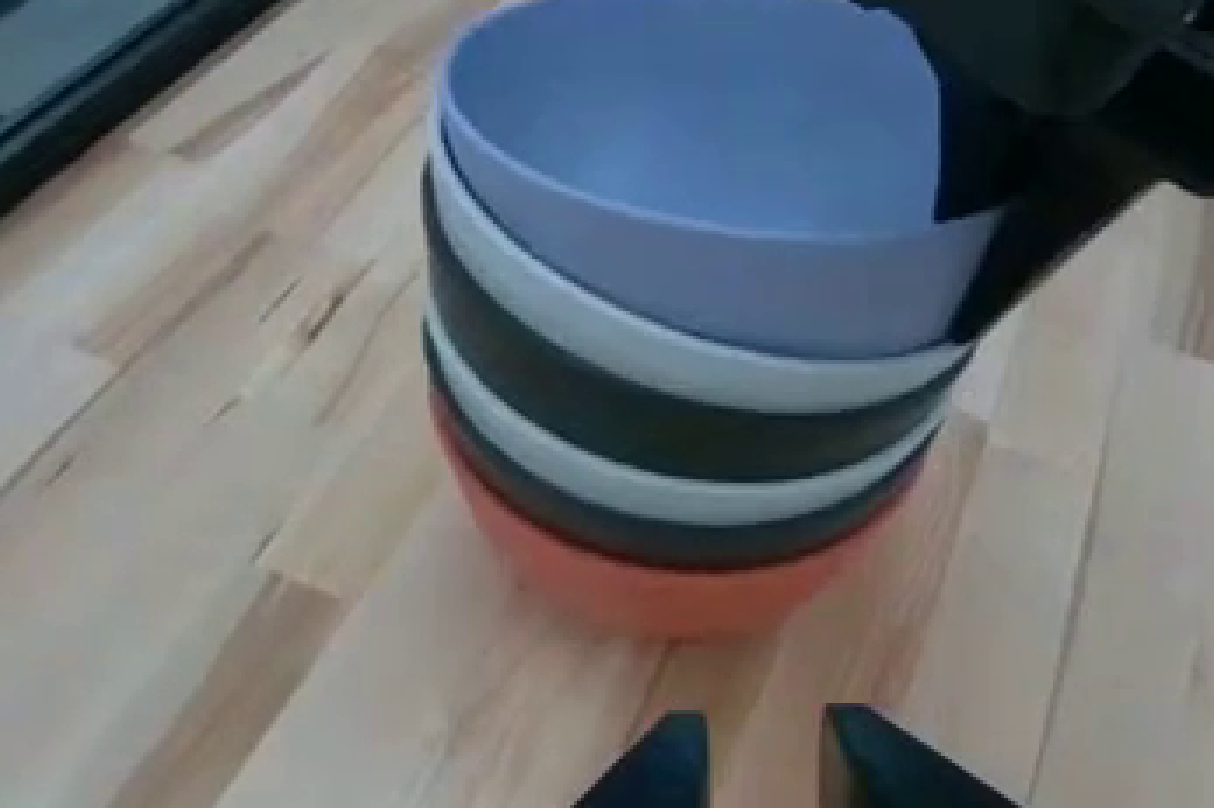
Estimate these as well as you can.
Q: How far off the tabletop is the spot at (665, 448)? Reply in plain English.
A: It's 117 mm up.
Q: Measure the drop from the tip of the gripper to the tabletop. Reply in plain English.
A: The drop is 212 mm.
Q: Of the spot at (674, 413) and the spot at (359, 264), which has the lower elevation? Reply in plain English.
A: It's the spot at (359, 264).
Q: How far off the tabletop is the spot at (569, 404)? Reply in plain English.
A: Its height is 122 mm.
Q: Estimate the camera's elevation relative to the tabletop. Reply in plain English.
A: The camera is at 310 mm.
